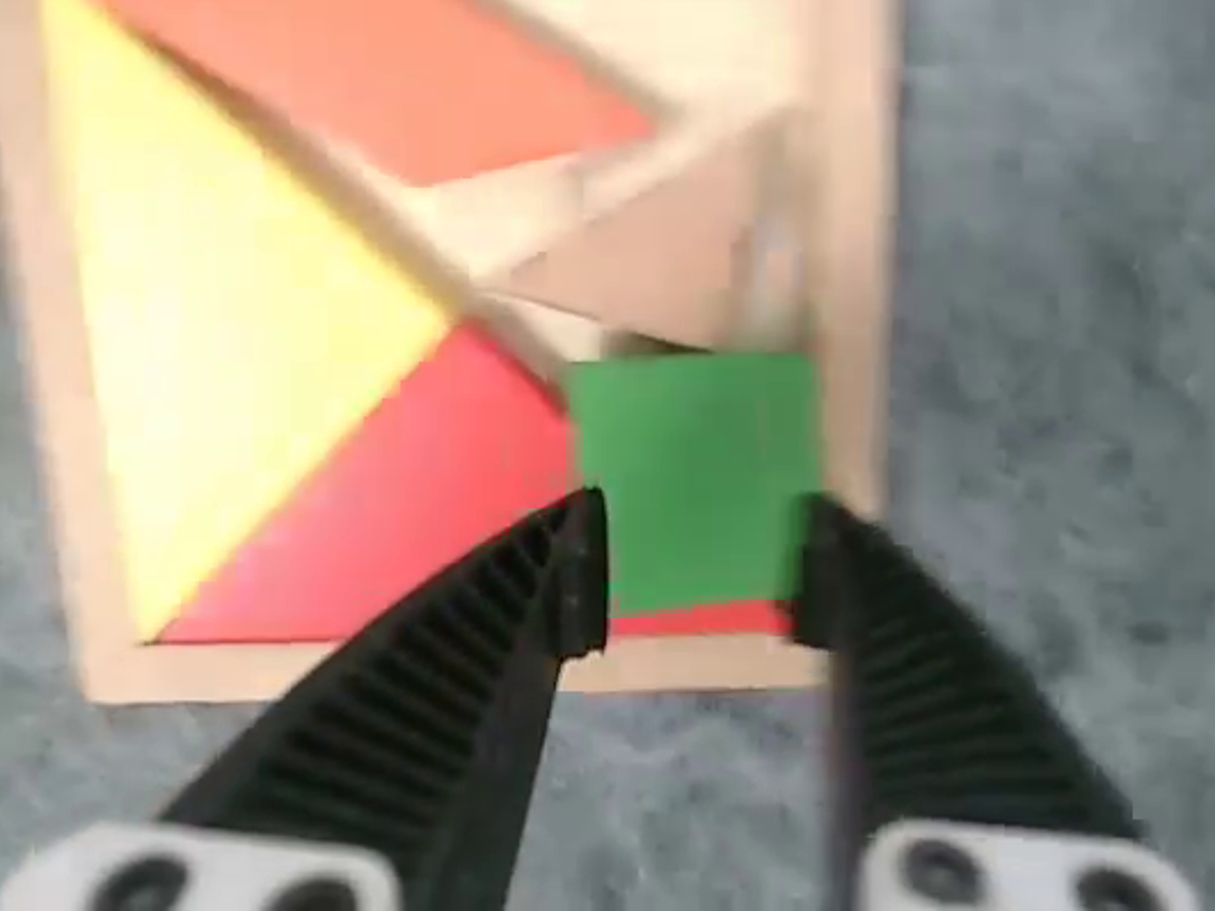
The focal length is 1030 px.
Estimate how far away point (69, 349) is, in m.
0.14
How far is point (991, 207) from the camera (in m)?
0.16
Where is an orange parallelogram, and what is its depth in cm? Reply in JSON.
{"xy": [371, 56], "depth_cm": 14.2}
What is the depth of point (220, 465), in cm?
15.0
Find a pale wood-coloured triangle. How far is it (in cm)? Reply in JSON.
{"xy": [657, 262], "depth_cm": 15.3}
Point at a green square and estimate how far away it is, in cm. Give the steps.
Position in the image: (689, 468)
Edges: (690, 355), (710, 604)
Size in pixels = √((710 - 690)² + (604 - 355)²) = 250 px
Real size ≈ 3.5 cm
Depth = focal length · real size / size in pixels = 1030 · 3.5 / 250 = 14.4 cm
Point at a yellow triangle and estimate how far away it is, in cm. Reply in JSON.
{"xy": [200, 296], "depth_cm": 14.5}
